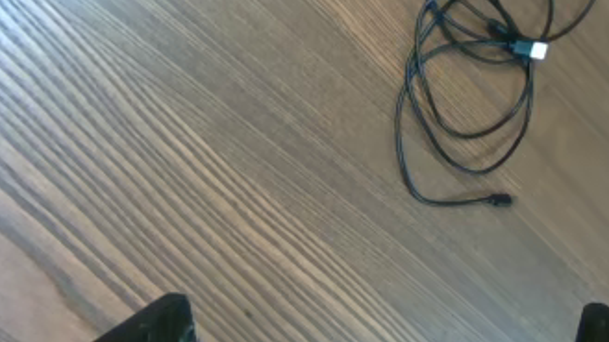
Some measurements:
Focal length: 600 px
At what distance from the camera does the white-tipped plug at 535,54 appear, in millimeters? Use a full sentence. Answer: Along the camera's viewing axis, the white-tipped plug at 535,54 is 450 millimeters out.
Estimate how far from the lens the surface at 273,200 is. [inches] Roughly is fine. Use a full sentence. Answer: The camera sees the surface at 273,200 at a depth of 16 inches.
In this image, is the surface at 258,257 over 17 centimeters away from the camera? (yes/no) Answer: yes
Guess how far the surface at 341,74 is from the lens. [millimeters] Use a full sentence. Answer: The surface at 341,74 lies at roughly 421 millimeters from the camera.
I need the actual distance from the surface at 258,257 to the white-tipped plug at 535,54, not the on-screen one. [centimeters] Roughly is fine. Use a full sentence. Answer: The straight-line distance between the surface at 258,257 and the white-tipped plug at 535,54 is 26 centimeters.
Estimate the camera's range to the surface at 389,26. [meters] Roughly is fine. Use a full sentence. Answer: Measured from the camera, the surface at 389,26 is 0.43 meters away.
